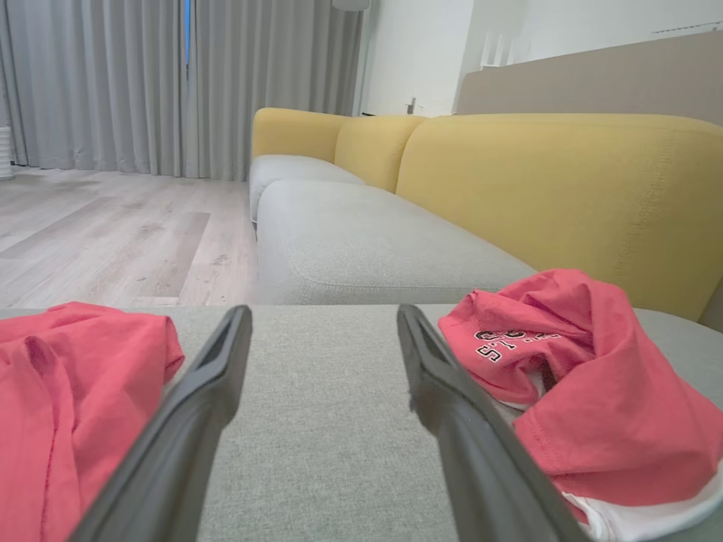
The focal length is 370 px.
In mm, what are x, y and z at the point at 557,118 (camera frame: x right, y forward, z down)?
(470, 944, -367)

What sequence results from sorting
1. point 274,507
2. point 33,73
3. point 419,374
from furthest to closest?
point 33,73 > point 274,507 > point 419,374

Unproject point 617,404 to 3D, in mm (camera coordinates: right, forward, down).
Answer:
(155, 232, 81)

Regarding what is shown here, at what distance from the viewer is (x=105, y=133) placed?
2.96 m

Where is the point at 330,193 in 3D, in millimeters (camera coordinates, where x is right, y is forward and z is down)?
(-103, 1213, -251)

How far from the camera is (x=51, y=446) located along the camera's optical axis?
0.14 metres

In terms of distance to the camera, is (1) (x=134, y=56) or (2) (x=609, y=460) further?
(1) (x=134, y=56)

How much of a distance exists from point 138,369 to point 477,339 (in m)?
0.26

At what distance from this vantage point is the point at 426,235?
84.7cm

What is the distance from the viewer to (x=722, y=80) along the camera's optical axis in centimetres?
85.0

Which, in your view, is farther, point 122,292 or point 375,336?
point 122,292

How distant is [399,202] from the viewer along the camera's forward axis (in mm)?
1301

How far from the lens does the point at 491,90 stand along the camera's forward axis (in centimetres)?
162.7

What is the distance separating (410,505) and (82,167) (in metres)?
3.85

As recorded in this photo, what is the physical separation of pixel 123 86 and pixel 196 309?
3467mm

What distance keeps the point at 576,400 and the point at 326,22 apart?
373.5 centimetres

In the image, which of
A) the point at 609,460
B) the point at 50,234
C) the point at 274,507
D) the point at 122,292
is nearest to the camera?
the point at 274,507

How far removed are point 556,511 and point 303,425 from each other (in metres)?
0.20

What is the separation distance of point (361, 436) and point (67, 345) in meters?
0.19

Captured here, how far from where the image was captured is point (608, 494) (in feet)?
0.73

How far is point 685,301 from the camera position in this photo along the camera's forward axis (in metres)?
0.79

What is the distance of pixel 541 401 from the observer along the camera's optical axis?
0.25m

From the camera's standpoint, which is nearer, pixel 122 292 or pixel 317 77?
pixel 122 292
